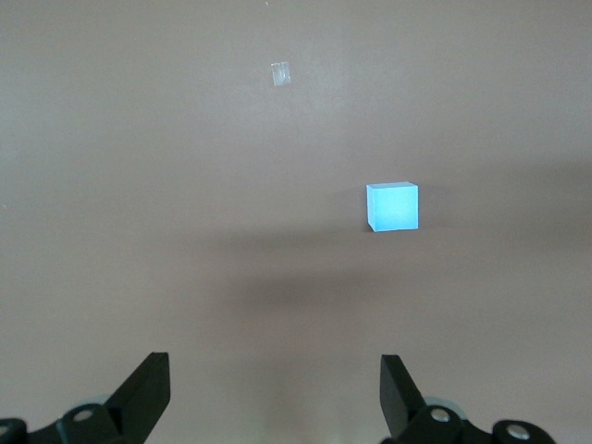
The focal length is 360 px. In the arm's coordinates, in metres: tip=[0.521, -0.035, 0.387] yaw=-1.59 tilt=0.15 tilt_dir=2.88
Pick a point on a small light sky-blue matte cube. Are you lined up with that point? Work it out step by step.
Small light sky-blue matte cube: at (393, 203)
Spot straight below the gripper: (301, 207)
Offset right in the image: about 0.130 m
Offset up in the image: about 0.012 m
Image right, in the arm's axes = (cos(yaw), sin(yaw)) = (cos(-1.59), sin(-1.59)) = (-0.019, -1.000)
Image up, in the arm's axes = (-sin(yaw), cos(yaw)) = (1.000, -0.019)
Move = offset right * image right + offset up * image up = 0.130 * (-0.019, -1.000) + 0.012 * (1.000, -0.019) = (0.010, -0.130) m
Goal = tip + move = (0.521, -0.035) + (0.010, -0.130) = (0.531, -0.165) m
Length of the move = sqrt(0.010^2 + (-0.130)^2) = 0.130 m
Lined up (within 0.02 m)? 0.130 >= 0.02, so no
